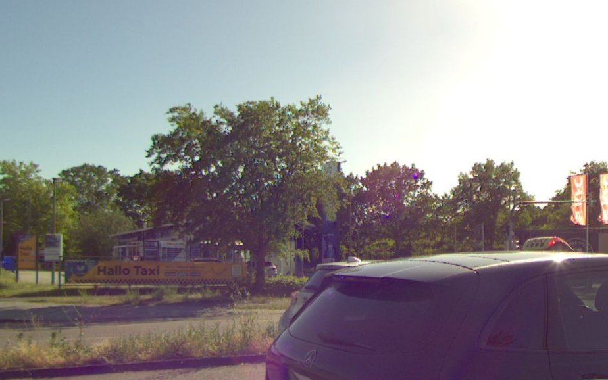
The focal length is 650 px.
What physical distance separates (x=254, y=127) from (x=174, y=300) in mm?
8545

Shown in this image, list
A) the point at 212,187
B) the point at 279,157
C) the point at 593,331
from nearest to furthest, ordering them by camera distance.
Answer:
the point at 593,331
the point at 279,157
the point at 212,187

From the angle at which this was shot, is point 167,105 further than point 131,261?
No

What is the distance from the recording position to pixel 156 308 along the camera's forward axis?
22.0m

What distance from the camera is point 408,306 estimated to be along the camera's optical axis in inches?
104

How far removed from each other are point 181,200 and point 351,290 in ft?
77.6

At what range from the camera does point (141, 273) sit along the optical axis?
3088cm

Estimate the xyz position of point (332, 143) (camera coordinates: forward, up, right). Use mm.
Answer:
(29082, 1951, 1298)

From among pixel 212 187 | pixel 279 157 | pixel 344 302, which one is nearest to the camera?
pixel 344 302

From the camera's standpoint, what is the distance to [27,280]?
30.1m

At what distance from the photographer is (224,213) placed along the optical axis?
27.7 meters

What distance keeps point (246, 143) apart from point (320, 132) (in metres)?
3.49

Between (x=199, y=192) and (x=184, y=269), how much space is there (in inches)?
299

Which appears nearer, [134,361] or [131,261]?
[134,361]

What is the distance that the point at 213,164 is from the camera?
2801 centimetres

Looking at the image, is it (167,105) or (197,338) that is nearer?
(197,338)

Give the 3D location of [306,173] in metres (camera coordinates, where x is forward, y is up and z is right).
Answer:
(29.14, 0.68, 0.17)

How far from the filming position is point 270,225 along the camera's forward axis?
87.9 feet

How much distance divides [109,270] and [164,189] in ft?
21.3

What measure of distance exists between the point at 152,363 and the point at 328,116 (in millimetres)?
21192

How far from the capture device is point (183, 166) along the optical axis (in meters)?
26.2

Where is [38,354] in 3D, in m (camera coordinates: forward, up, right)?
(8.12, -1.95, -3.26)

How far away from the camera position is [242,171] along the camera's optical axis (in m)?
27.0
